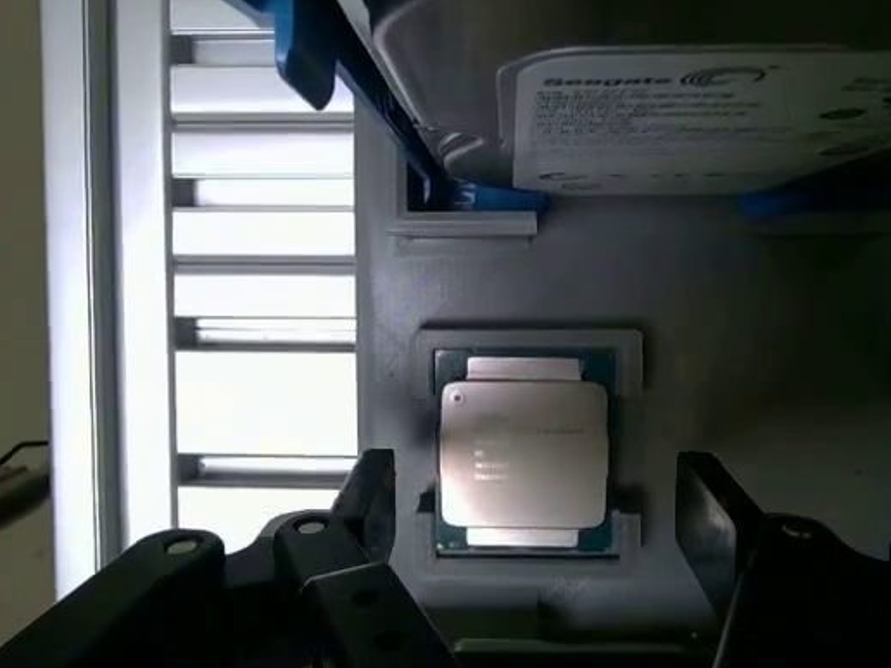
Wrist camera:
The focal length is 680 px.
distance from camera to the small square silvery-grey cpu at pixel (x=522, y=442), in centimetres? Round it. 17 centimetres.
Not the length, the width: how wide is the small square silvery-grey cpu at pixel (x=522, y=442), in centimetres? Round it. 4 centimetres.
